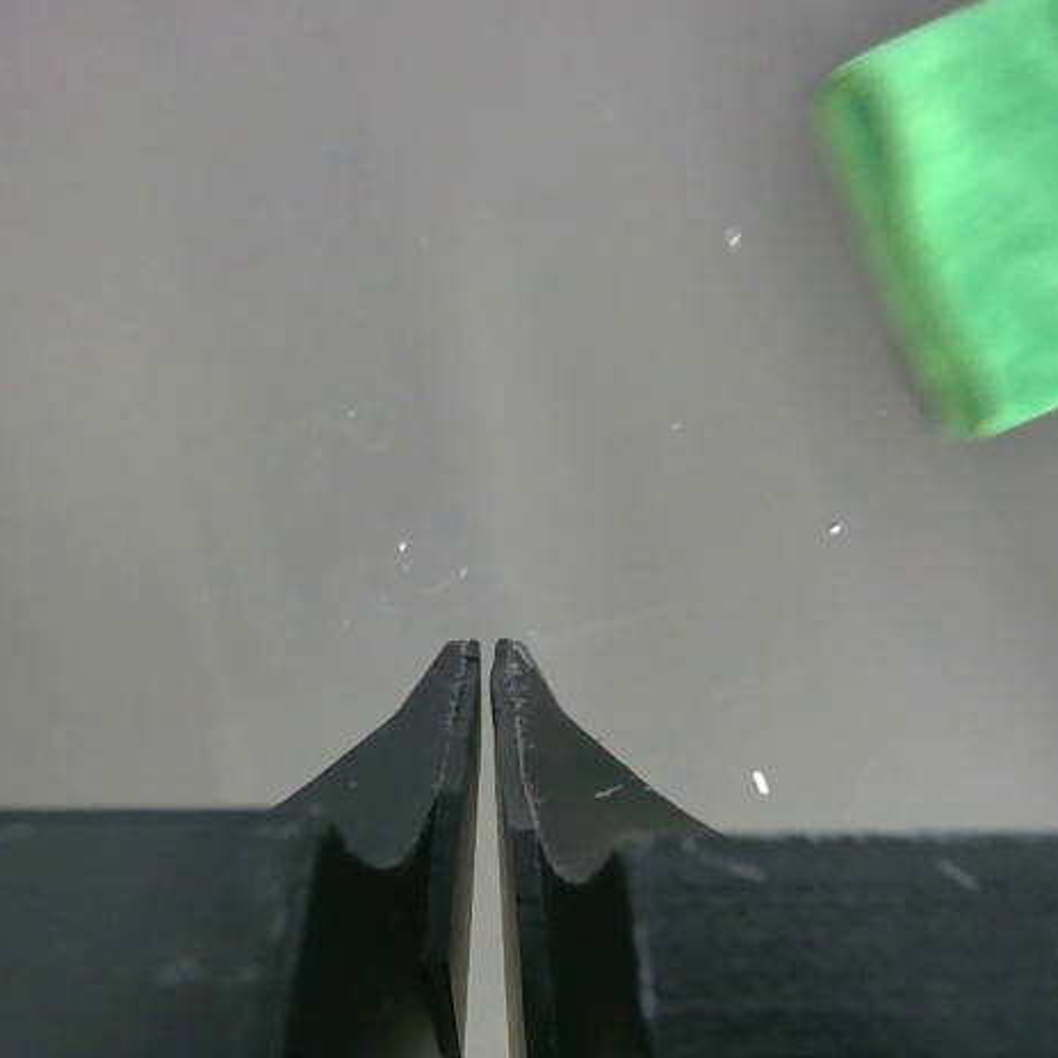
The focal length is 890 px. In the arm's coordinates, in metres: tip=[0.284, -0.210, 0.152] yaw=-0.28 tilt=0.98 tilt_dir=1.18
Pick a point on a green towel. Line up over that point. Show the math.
Green towel: pixel (1038, 217)
Going straight down, the gripper lands at: (423, 651)
Offset right in the image ≈ 0.203 m
Offset up in the image ≈ 0.144 m
Image right, in the arm's axes = (cos(yaw), sin(yaw)) = (cos(-0.28), sin(-0.28)) = (0.961, -0.276)
Image up, in the arm's axes = (-sin(yaw), cos(yaw)) = (0.276, 0.961)
Move = offset right × image right + offset up × image up = 0.203 × (0.961, -0.276) + 0.144 × (0.276, 0.961) = (0.235, 0.082) m
Target = tip + move = (0.284, -0.210) + (0.235, 0.082) = (0.519, -0.128) m
Length of the move = √(0.235² + 0.082²) = 0.249 m
Lined up before moving (within 0.02 m)? 0.249 ≥ 0.02, so no
